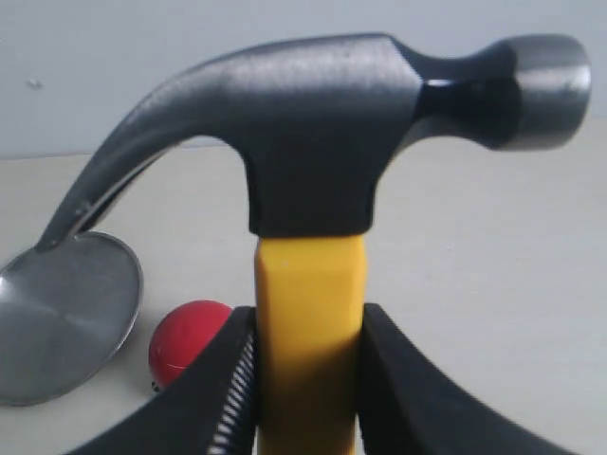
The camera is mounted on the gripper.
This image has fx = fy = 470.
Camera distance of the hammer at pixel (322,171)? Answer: approx. 8.7 centimetres
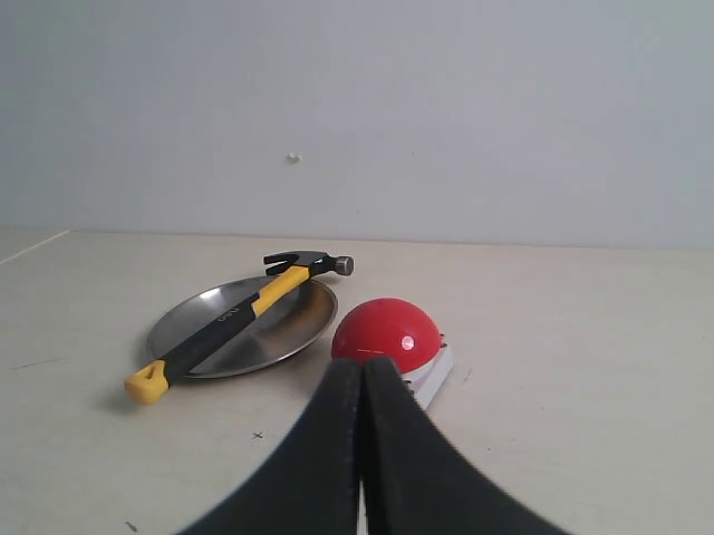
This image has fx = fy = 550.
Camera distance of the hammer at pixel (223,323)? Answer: approx. 55.0 centimetres
